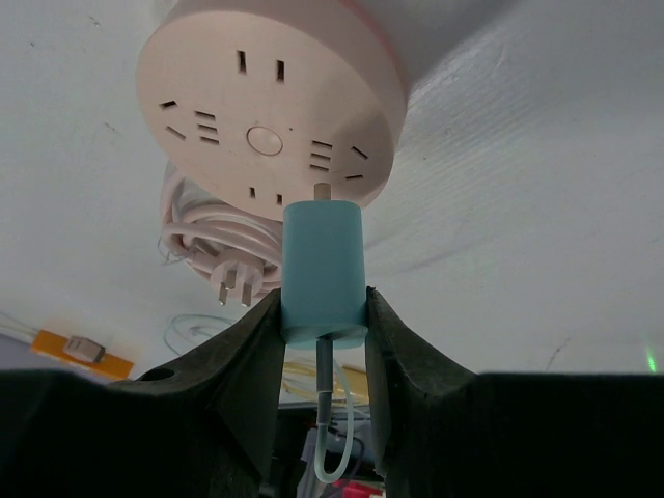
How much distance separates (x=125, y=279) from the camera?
0.389 metres

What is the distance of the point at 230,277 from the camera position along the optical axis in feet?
0.926

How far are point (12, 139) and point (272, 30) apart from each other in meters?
0.213

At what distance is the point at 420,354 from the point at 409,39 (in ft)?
0.356

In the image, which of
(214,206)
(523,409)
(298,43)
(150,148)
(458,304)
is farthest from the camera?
(458,304)

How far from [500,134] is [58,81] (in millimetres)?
204

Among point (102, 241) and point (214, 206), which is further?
point (102, 241)

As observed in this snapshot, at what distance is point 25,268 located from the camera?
16.83 inches

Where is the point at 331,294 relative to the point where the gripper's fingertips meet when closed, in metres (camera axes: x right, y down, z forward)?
(0.003, -0.004, -0.020)

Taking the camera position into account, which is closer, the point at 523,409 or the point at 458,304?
the point at 523,409

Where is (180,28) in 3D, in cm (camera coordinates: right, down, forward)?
(-4.9, -6.6, 12.2)

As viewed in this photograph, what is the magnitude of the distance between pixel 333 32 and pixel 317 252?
0.220 ft

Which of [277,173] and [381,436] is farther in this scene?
[277,173]

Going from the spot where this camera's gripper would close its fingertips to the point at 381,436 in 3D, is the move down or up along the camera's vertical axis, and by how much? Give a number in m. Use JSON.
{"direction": "down", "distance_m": 0.027}

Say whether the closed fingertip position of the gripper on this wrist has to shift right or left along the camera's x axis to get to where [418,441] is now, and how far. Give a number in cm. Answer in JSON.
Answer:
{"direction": "right", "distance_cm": 1.6}

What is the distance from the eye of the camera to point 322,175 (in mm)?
165

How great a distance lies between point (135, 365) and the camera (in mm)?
742

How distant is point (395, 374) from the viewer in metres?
0.076

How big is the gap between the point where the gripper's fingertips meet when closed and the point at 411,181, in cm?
7.9

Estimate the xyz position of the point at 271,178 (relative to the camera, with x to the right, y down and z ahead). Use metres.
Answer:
(-0.029, -0.029, 0.173)

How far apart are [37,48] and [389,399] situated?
0.211m

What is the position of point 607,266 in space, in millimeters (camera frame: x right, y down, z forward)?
(143, 10, 216)

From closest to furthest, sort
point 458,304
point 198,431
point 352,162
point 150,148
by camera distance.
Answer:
point 198,431
point 352,162
point 150,148
point 458,304

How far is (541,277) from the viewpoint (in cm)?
23.7

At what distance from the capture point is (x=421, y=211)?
21.2cm

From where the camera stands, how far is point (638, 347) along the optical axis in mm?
282

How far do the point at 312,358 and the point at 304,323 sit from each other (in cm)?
36.2
